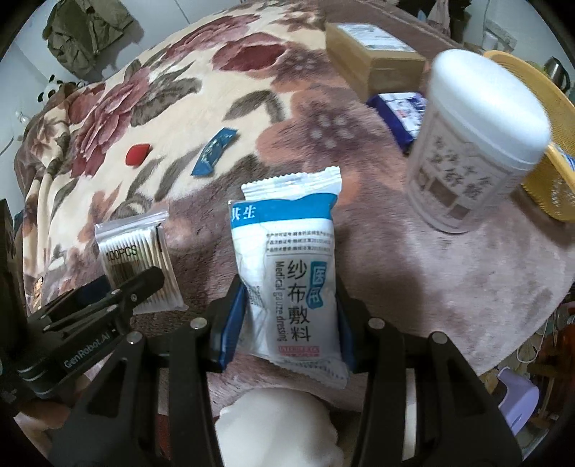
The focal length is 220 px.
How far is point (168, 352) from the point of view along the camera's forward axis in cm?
6.5

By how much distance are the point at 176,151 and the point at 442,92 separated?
0.335 meters

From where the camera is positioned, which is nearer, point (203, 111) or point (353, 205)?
point (353, 205)

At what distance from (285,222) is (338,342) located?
61 mm

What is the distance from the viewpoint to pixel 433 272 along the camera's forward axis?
0.517 feet

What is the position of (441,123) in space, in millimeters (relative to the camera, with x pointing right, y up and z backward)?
(100, 68, -103)

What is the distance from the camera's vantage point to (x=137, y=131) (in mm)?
407

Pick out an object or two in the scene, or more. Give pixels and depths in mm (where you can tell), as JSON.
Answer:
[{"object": "dark blue packet", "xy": [399, 111], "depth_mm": 212}, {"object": "yellow mesh basket", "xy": [553, 151]}, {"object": "white-lidded canister", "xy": [471, 144]}, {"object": "tan box", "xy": [374, 58], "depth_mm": 187}]

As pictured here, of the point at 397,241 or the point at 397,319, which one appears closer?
the point at 397,319

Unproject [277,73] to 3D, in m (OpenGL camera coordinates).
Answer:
(-0.012, 0.265, -0.309)

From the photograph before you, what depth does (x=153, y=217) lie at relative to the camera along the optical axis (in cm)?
15.9

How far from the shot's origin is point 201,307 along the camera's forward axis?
8.07 inches

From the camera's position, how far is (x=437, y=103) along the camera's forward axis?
98 mm

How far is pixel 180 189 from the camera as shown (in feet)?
0.905

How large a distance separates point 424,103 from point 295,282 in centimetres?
28.3

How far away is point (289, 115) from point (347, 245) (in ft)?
0.612

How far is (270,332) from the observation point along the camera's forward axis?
0.094 metres

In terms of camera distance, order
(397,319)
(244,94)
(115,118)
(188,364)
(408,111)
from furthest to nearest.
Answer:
(115,118)
(244,94)
(408,111)
(397,319)
(188,364)
